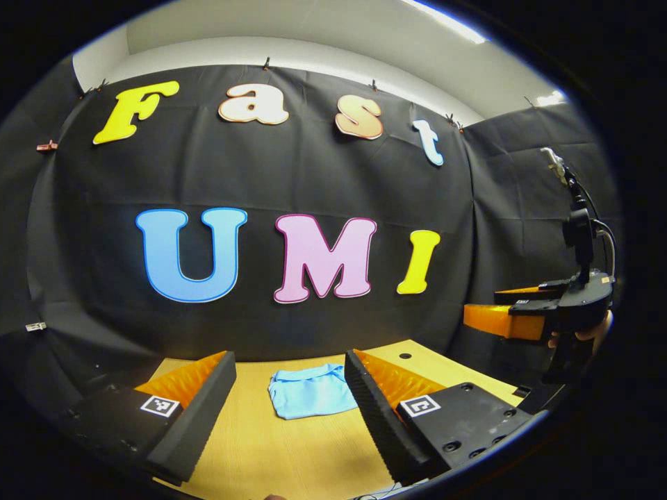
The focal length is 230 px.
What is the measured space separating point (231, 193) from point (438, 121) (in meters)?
1.208

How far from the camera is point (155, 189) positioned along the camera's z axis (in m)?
0.480

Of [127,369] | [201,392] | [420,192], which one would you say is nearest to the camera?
[201,392]

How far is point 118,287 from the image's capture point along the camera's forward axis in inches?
17.28

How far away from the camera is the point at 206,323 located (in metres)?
0.599

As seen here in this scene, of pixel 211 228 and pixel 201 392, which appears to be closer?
pixel 201 392

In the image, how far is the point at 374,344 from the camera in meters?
0.884

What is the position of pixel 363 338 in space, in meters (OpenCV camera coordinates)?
(0.139, 0.412, 0.854)

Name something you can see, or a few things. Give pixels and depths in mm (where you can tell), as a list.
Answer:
- table (292, 458)
- shirt (311, 391): 554 mm

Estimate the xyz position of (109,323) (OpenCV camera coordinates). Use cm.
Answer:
(-73.7, 28.6, 41.6)

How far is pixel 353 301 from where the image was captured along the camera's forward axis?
0.793 metres

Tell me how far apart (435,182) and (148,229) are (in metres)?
1.140

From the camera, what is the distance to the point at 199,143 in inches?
20.84

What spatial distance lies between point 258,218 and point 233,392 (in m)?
0.627

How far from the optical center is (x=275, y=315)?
0.685 m

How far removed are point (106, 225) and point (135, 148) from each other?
304 millimetres

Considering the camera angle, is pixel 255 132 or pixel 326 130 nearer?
pixel 255 132

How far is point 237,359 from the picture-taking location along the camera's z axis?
0.678 metres
